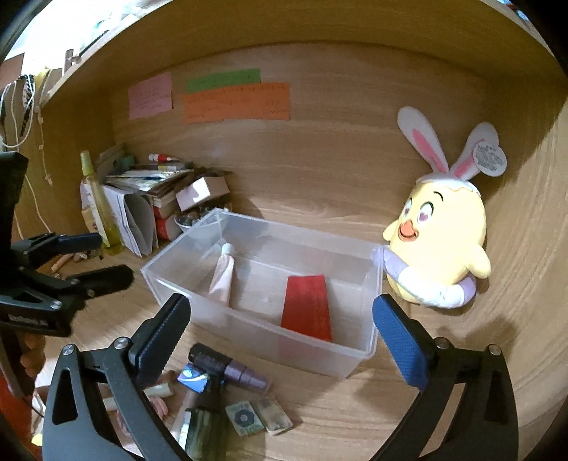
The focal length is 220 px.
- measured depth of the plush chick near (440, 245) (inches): 8
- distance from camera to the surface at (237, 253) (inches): 14
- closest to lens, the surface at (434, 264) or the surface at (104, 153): surface at (434, 264)
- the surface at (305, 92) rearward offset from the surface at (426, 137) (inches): 2
